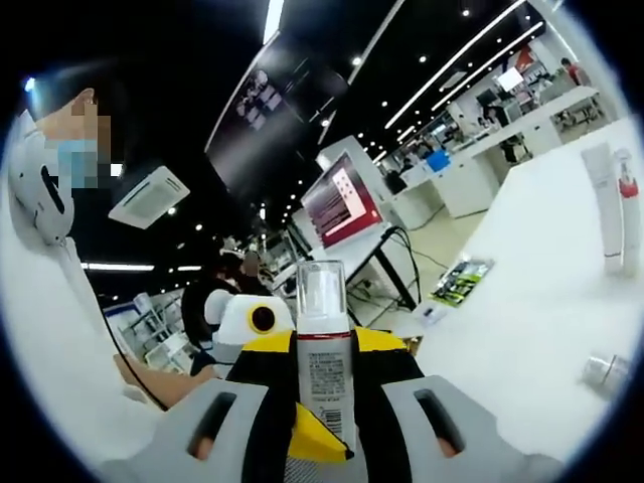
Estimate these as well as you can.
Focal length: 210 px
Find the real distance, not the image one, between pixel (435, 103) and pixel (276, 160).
My estimate is 6275 millimeters.

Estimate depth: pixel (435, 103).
4568 millimeters, roughly.

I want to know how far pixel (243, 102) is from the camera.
Its depth is about 582 millimeters.

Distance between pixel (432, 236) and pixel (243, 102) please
They're about 2910 millimeters apart.

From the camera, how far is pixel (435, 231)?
2880 millimeters, roughly.

